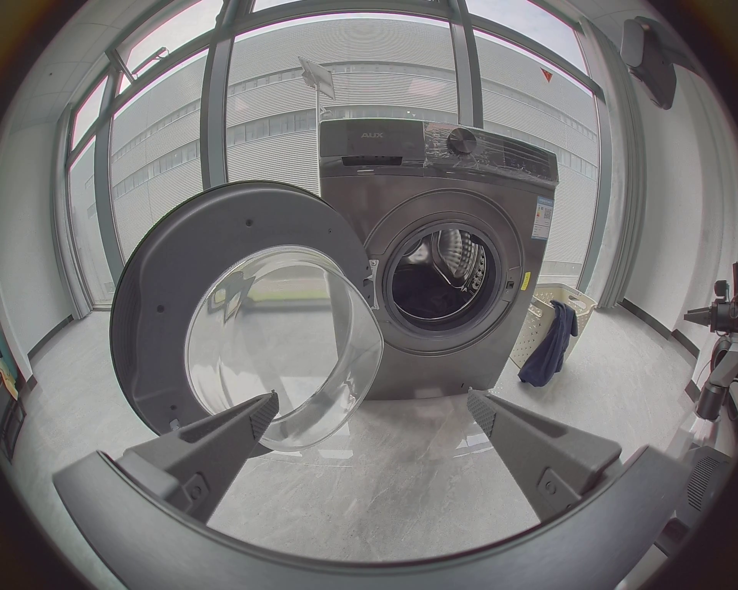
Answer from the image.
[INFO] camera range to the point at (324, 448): 20.4 in
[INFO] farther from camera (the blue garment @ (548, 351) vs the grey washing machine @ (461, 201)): the blue garment
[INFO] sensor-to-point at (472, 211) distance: 15.9 in
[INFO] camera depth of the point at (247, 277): 8.5 in
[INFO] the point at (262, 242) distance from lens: 8.5 in
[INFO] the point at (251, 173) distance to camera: 39.1 in
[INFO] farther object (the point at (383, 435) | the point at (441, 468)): the point at (383, 435)
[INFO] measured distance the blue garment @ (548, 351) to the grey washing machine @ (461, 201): 25.8 in
